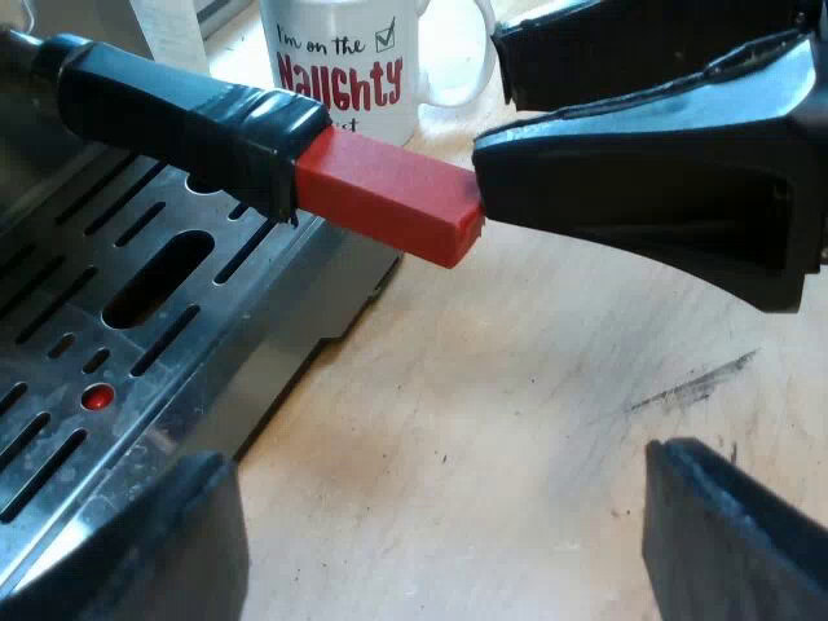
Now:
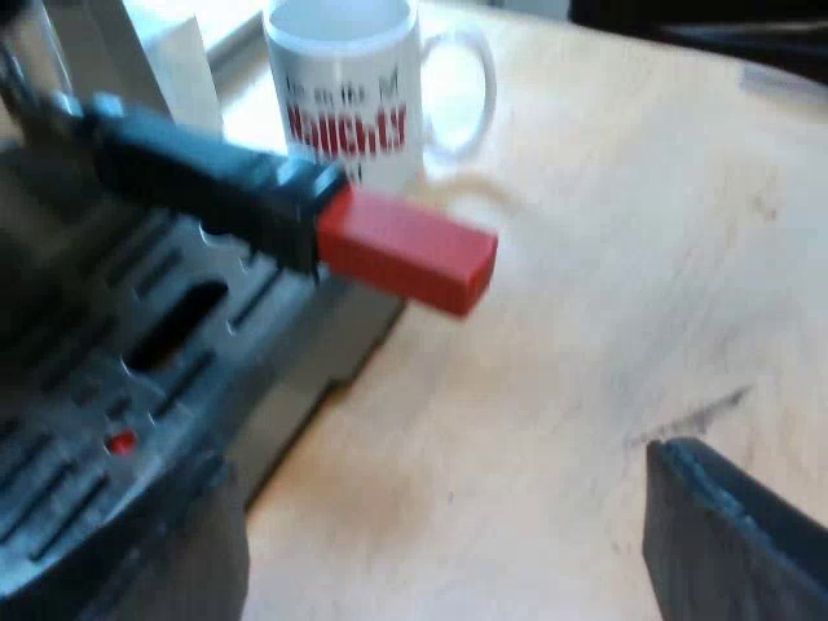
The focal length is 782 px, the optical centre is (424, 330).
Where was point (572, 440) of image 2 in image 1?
[570, 404]
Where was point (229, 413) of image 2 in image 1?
[213, 370]
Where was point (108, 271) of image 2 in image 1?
[86, 222]
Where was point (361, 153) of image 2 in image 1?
[355, 107]
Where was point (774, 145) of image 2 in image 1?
hidden
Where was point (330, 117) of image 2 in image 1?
[323, 68]
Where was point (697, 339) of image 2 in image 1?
[701, 303]
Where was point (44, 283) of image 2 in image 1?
[20, 234]
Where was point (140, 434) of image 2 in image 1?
[118, 391]
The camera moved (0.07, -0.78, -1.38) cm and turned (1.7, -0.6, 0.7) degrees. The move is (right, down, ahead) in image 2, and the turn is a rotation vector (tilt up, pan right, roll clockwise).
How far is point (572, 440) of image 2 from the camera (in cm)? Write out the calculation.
Match in image 1: (570, 404)
Lens distortion: small
Corrected for the turn = (570, 404) rotated by (-1.7, 0.6, -0.7) degrees = (580, 426)
Disparity in y = 426 - 440 = -14 px
Pixels from centre = 426 - 330 = 96 px
Depth = (focal length * move down - pixels from centre * move ahead) / disparity = (782 * (-0.78) - 96 * (-1.38)) / (-14) = (-609.96 - (-132.48)) / (-14) = -477.48 / (-14) = 34.1 cm
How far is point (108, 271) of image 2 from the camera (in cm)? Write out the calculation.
Match in image 1: (86, 222)
Lens distortion: small
Corrected for the turn = (86, 222) rotated by (-1.7, 0.6, -0.7) degrees = (96, 250)
Disparity in y = 250 - 271 = -21 px
Pixels from centre = 250 - 330 = -80 px
Depth = (focal length * move down - pixels from centre * move ahead) / disparity = (782 * (-0.78) - (-80) * (-1.38)) / (-21) = (-609.96 - 110.4) / (-21) = -720.36 / (-21) = 34.3 cm
